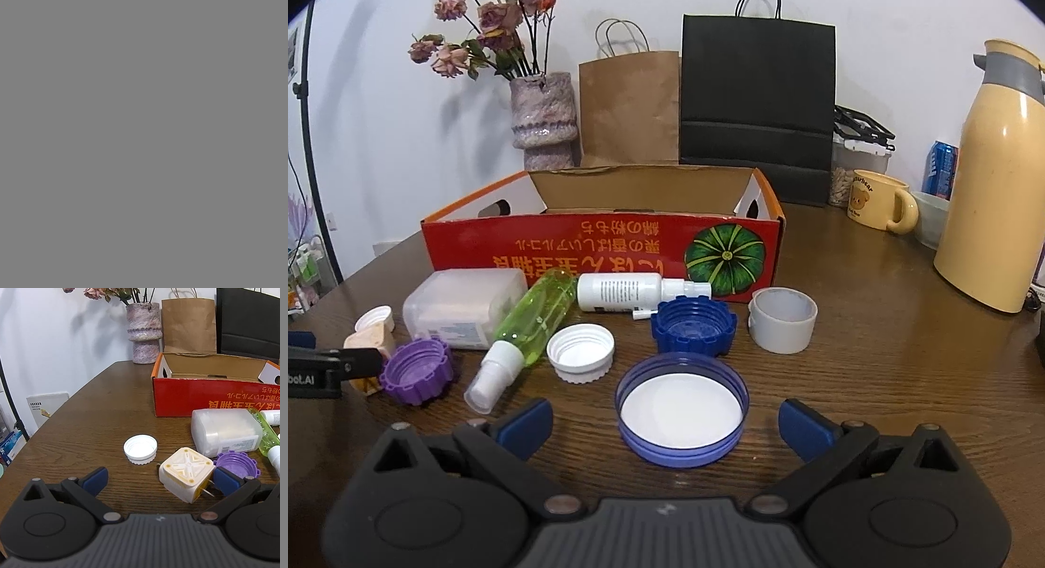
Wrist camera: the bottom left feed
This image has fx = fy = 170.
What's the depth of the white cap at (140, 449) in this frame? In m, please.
0.200 meters
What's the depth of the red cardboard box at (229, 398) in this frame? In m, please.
0.252 meters
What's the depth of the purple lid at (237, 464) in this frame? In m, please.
0.170 meters
